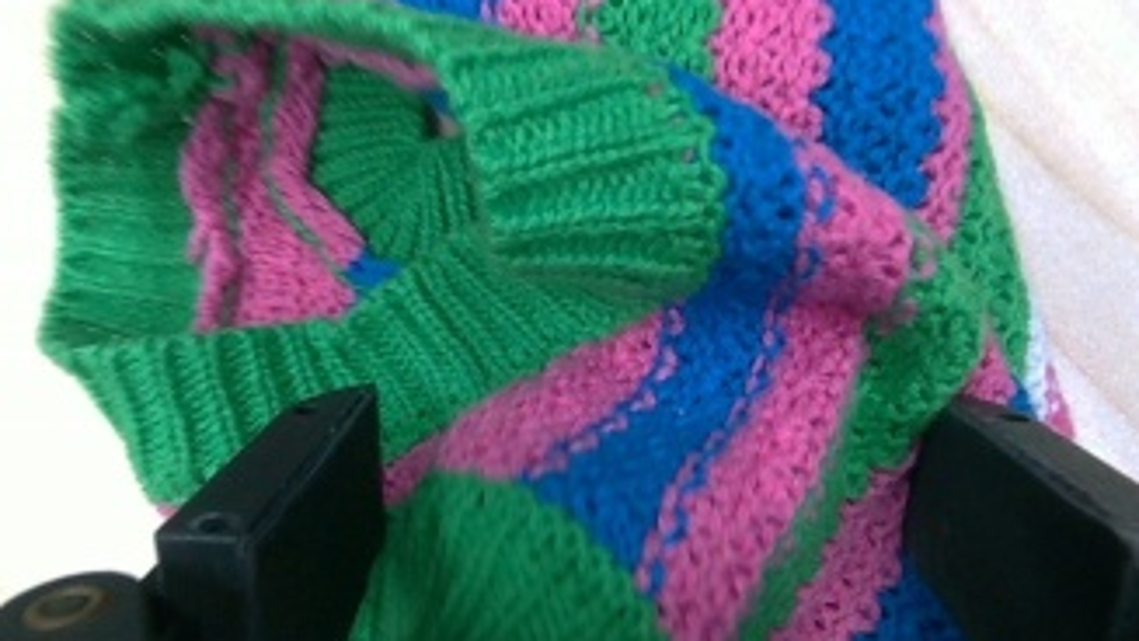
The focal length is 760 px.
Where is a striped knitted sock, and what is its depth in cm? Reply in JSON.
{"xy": [639, 242], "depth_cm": 7.6}
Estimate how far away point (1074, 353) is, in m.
0.116
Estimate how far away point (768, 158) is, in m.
0.073
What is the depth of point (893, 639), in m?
0.085
